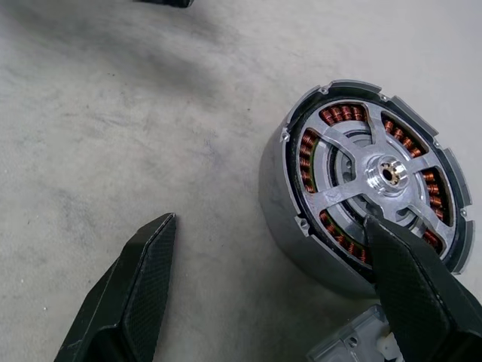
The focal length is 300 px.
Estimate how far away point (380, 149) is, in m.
0.12
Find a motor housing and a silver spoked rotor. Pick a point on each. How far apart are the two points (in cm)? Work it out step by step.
Motor housing: at (272, 202), depth ≈ 10.9 cm
Silver spoked rotor: at (341, 153), depth ≈ 11.1 cm
Gap across the image ≈ 3.2 cm
Depth gap = 11.1 - 10.9 = 0.2 cm
Straight-line distance = √(gap across the image² + depth gap²) = √(3.2² + 0.2²) = 3.2 cm
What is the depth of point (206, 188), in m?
0.12
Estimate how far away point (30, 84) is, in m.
0.11
